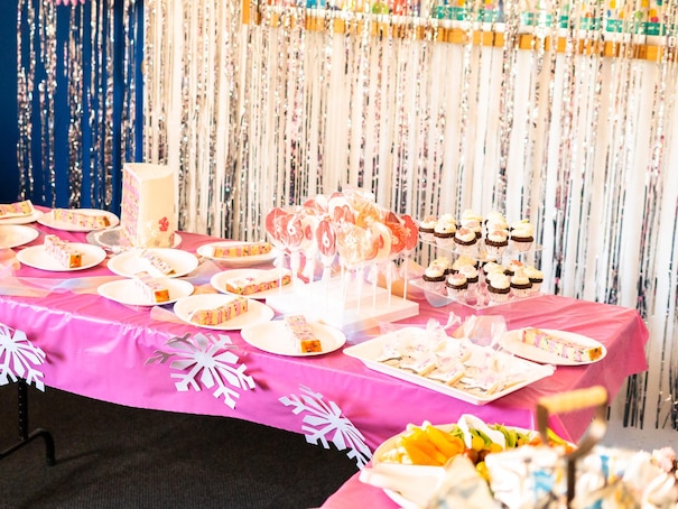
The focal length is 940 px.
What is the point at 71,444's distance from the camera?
303 cm

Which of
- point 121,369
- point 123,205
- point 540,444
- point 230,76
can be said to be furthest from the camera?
point 230,76

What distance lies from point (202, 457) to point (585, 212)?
60.3 inches

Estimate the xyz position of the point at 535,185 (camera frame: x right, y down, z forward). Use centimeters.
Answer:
(69, -24, 331)

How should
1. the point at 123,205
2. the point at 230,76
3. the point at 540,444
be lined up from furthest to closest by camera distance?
the point at 230,76, the point at 123,205, the point at 540,444

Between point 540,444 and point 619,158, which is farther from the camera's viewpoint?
point 619,158

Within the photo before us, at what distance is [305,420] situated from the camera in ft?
6.37

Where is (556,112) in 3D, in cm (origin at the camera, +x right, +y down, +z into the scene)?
(75, -49, 324)

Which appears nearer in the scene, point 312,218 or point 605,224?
point 312,218

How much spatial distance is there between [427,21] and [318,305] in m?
1.52

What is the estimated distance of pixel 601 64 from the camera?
3.13 meters

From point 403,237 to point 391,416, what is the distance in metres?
0.53

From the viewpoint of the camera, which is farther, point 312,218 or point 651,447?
point 651,447

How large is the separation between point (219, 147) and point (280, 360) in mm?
2078

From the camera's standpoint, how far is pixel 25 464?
9.44 ft

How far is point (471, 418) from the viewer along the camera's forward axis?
1450 millimetres

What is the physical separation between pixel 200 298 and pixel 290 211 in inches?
12.4

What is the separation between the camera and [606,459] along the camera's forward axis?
106 centimetres

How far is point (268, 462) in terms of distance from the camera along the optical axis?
118 inches

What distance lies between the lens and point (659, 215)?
3131 mm

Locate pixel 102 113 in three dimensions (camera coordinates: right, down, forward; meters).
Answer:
(-1.00, -0.60, 3.98)

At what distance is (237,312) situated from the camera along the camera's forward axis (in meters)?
2.21

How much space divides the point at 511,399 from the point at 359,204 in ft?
2.23
